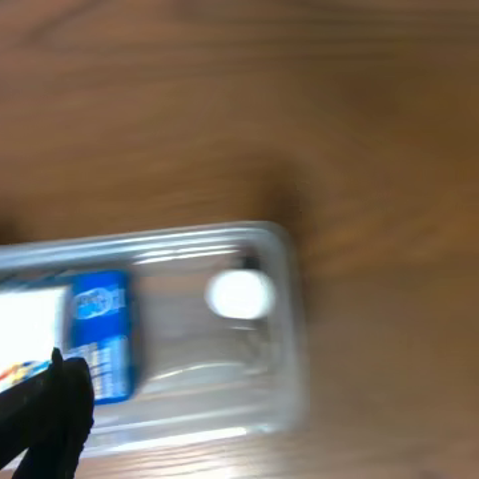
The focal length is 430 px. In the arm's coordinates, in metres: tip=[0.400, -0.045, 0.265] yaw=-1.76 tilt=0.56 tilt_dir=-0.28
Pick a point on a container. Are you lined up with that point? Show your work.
Container: pixel (278, 349)
Spot straight below the gripper: (289, 318)
Error right in the picture ≈ -0.008 m
Error up in the picture ≈ -0.026 m
Picture right, in the arm's axes = (cos(yaw), sin(yaw)) = (cos(-1.76), sin(-1.76)) = (-0.188, -0.982)
Picture up, in the arm's axes = (-sin(yaw), cos(yaw)) = (0.982, -0.188)
Move = error right × picture right + error up × picture up = -0.008 × (-0.188, -0.982) + (-0.026) × (0.982, -0.188) = (-0.024, 0.013) m
New position = tip + move = (0.400, -0.045) + (-0.024, 0.013) = (0.376, -0.032) m
Length of the move = √((-0.024)² + 0.013²) = 0.027 m
Lined up (within 0.02 m)? 0.027 ≥ 0.02, so no
